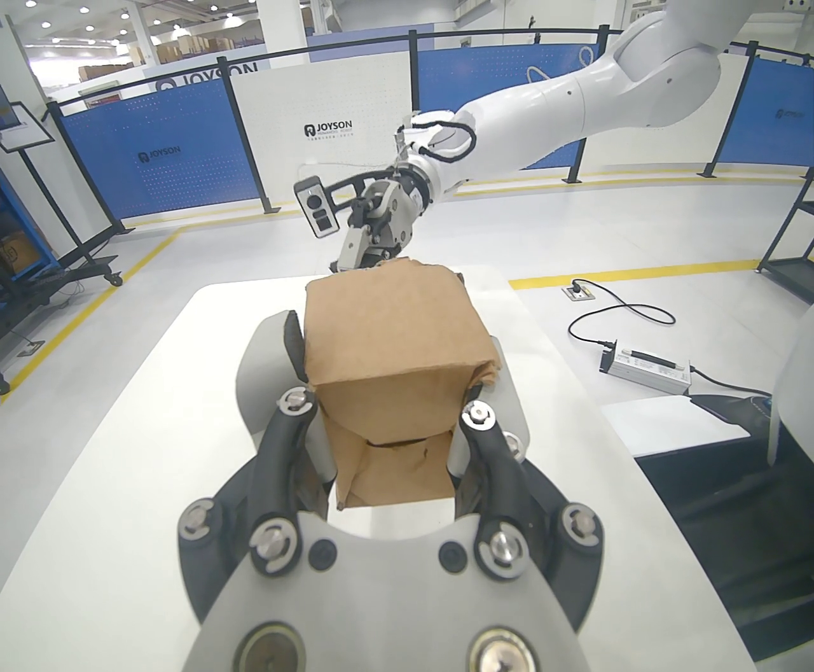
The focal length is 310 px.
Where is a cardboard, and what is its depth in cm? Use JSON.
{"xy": [397, 339], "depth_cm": 11.6}
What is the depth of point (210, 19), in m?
3.267
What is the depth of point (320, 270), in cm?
190.5
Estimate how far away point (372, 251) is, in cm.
31.9
